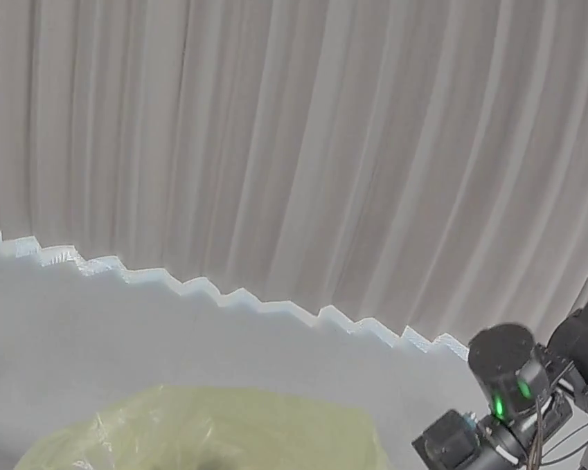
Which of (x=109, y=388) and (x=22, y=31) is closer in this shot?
(x=109, y=388)

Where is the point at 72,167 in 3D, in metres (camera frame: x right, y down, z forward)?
(-0.915, -0.309, 1.319)

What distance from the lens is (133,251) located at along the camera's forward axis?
1.417 m

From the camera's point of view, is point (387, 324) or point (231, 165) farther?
point (387, 324)

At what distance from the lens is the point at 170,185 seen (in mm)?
1376

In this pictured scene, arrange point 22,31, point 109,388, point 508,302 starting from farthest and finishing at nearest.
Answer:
point 508,302 → point 22,31 → point 109,388

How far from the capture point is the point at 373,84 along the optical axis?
48.31 inches

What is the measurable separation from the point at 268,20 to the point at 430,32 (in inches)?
21.72

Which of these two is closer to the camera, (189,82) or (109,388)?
(109,388)

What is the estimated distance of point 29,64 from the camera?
1.146 m

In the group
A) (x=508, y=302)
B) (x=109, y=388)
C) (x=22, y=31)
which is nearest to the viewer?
(x=109, y=388)

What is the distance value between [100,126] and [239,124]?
21.59 inches

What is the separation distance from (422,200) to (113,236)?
1.278 m

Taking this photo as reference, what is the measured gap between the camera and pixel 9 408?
0.677 metres

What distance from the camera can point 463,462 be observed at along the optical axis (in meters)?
0.254

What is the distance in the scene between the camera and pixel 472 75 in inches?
48.17

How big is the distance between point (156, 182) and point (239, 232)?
388 mm

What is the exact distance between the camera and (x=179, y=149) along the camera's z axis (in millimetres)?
1321

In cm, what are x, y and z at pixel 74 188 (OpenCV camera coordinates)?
(-92.1, -22.0, 134.2)

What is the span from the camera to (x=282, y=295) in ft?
5.006

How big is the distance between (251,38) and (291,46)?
0.456ft

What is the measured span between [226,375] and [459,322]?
1.070 m

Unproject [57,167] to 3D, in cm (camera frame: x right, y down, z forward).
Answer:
(-98.3, -31.7, 129.9)
